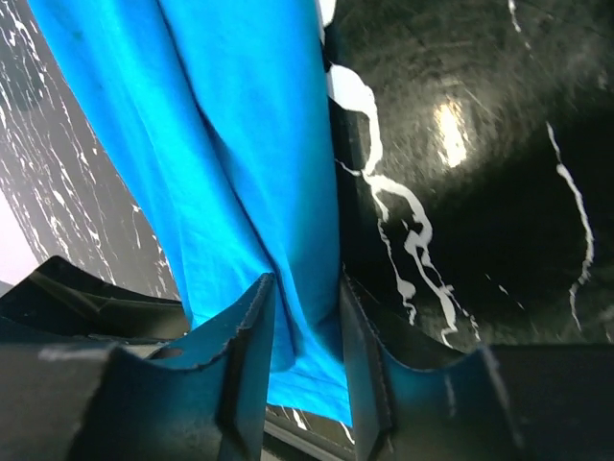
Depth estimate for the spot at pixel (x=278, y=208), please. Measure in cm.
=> The spot at pixel (x=278, y=208) sits about 13.5cm away.
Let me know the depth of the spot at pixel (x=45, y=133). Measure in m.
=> Depth: 0.345m.
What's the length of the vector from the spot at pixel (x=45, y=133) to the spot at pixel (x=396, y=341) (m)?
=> Roughly 0.391m in a straight line.
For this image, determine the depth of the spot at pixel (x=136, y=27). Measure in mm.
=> Somewhere near 141mm.
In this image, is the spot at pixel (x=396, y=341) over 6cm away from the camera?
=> yes
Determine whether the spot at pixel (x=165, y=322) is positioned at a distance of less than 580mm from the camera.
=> yes
